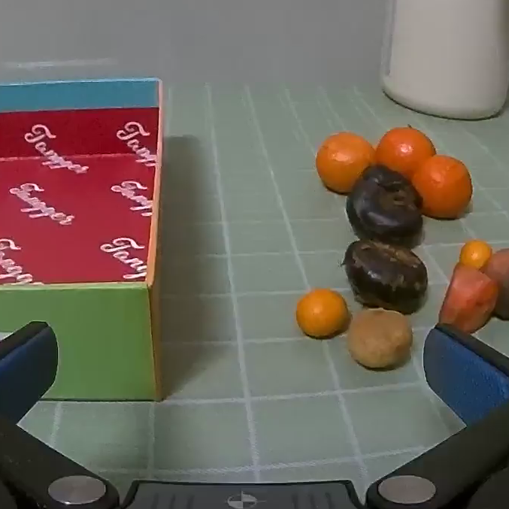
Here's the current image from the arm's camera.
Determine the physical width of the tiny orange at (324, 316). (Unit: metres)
0.023 m
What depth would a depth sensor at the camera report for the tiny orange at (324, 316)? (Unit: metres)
0.233 m
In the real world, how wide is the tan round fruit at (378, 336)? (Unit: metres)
0.027 m
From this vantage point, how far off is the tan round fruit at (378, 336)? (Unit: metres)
0.211 m
